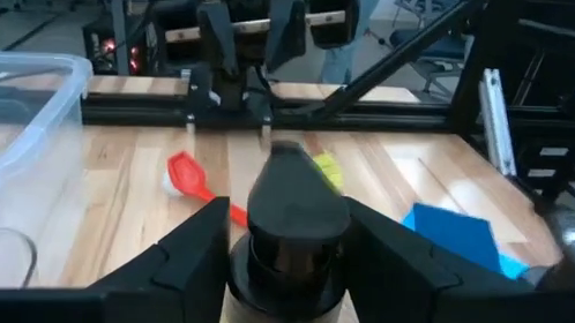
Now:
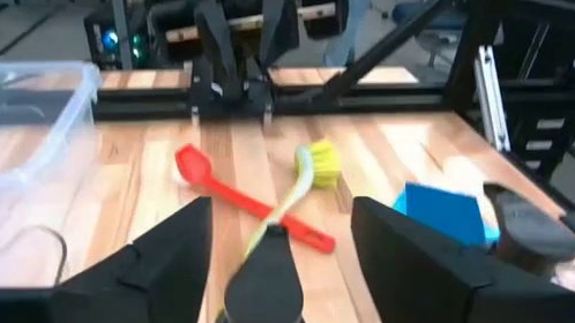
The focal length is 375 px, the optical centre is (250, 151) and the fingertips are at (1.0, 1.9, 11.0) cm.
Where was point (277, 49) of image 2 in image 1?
[283, 54]
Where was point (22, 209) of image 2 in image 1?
out of view
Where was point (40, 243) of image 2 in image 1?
[10, 250]
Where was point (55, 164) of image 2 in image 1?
[36, 159]
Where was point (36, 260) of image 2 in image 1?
[4, 267]
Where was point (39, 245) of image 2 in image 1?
[9, 251]
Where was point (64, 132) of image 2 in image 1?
[46, 123]
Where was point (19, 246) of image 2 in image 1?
out of view
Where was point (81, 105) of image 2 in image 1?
[68, 98]
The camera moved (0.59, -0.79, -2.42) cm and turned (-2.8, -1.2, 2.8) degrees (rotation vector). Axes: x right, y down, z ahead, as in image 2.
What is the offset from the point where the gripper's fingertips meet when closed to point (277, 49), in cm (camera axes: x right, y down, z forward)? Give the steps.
Same point in image 1: (283, 54)
Lens distortion: small
With the camera's turn undone = (283, 54) rotated by (2.8, 1.2, -2.8) degrees = (286, 32)
Parallax in y = 32 - 49 = -17 px
Pixels from centre = 32 - 151 = -119 px
Depth = (focal length * move down - pixels from centre * move ahead) / parallax = (375 * (-0.79) - (-119) * (-2.42)) / (-17) = (-296.25 - 287.98) / (-17) = -584.23 / (-17) = 34.4 cm
Right of the camera = (x - centre x) * depth / focal length = (277 - 250) * 34.4 / 375 = 2.5 cm
Down from the camera = (y - centre y) * depth / focal length = (49 - 151) * 34.4 / 375 = -9.4 cm
Offset = (right, down, depth) - fingertips = (2.5, -9.4, 34.4) - (1.0, 1.9, 11.0) = (1.5, -11.3, 23.4) cm
If I closed now, would that point be between the fingertips? no
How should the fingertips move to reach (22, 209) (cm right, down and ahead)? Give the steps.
Same point in image 1: out of view, so can't triangulate
Depth ≈ 24.3 cm
Right of the camera = (x - centre x) * depth / focal length = (22 - 250) * 24.3 / 375 = -14.8 cm
Down from the camera = (y - centre y) * depth / focal length = (209 - 151) * 24.3 / 375 = 3.8 cm
Offset = (right, down, depth) - fingertips = (-14.8, 3.8, 24.3) - (1.0, 1.9, 11.0) = (-15.8, 1.9, 13.3) cm
If I closed now, would that point be between the fingertips? no
